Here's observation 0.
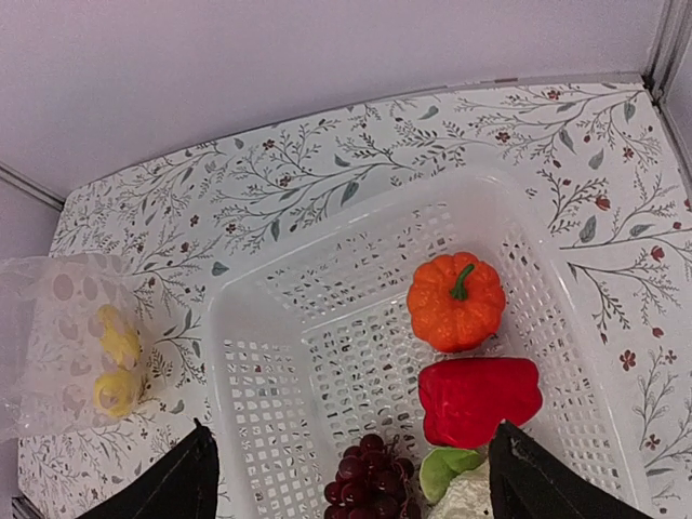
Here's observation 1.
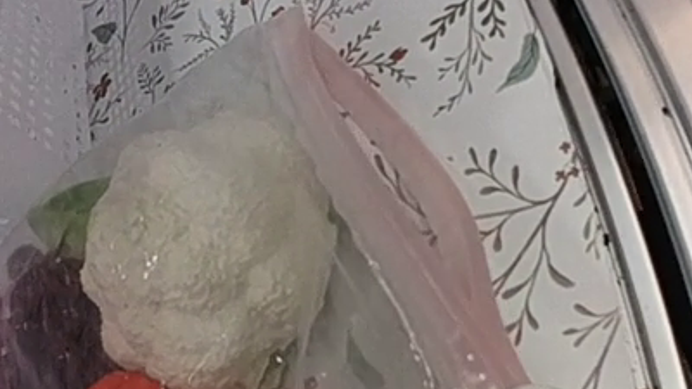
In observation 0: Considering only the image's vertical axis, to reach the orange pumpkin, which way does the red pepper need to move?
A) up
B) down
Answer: A)
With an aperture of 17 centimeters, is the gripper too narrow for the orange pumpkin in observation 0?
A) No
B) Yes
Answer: A)
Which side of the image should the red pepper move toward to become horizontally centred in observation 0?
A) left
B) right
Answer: A)
